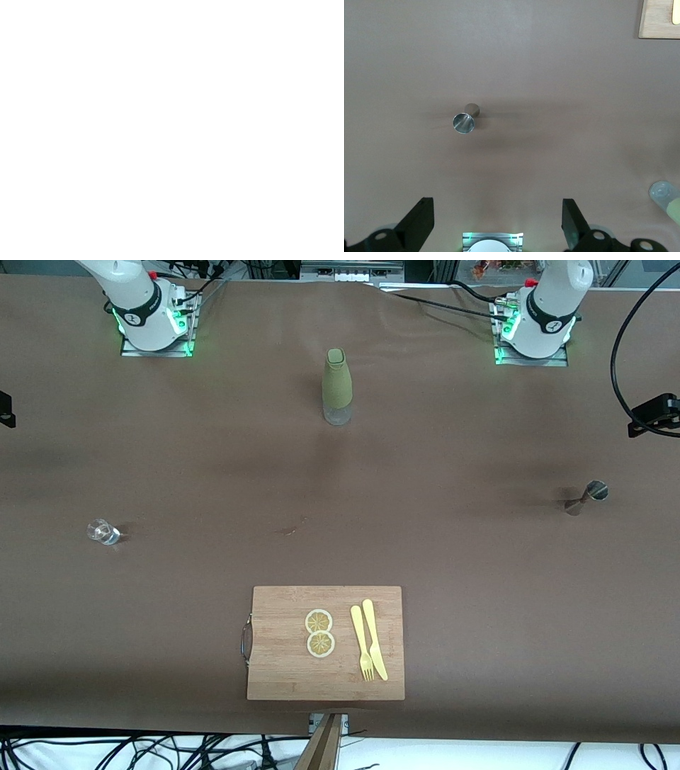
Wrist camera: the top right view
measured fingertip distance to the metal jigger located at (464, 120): 33.1 cm
